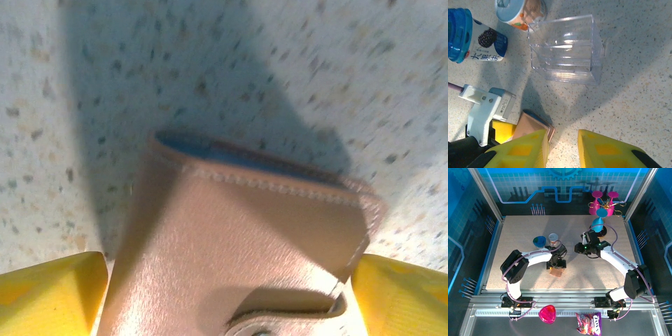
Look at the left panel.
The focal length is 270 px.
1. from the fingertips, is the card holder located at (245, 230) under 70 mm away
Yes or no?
Yes.
